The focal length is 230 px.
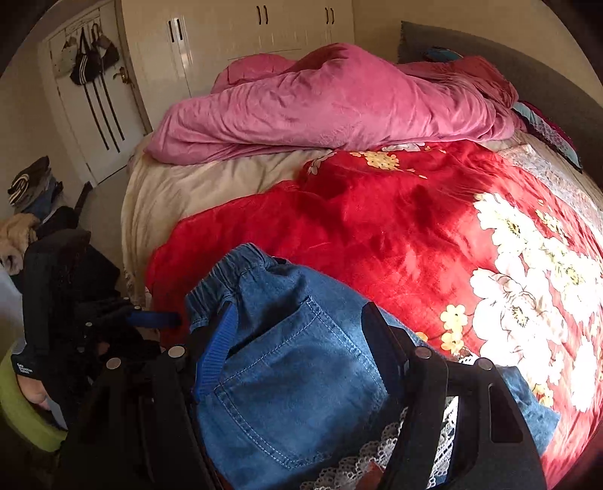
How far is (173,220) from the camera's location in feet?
1.029

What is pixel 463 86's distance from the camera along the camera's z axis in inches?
19.25

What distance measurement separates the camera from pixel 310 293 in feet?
0.540

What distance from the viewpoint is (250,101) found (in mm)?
340

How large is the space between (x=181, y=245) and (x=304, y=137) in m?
0.275

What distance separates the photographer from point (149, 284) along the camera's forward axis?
0.800 feet

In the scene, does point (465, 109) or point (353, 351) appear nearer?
point (353, 351)

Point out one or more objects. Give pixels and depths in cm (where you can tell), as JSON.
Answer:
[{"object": "pink duvet", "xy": [332, 101], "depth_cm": 32.3}, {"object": "door", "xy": [91, 95]}, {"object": "pants", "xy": [293, 369], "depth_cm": 14.9}]

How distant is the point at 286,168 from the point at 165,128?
28.0 cm

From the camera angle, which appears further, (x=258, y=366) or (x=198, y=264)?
(x=198, y=264)

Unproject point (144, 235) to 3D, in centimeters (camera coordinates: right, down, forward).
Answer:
(-26.5, -2.2, 33.2)

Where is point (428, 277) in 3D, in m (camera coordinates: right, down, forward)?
(0.130, 0.029, 0.205)

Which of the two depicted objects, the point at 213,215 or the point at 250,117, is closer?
the point at 213,215

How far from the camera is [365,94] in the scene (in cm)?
32.1

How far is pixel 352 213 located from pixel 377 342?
180 millimetres

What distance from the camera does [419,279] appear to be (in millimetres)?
207

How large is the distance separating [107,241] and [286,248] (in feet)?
5.419

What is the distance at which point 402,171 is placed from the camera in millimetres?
289
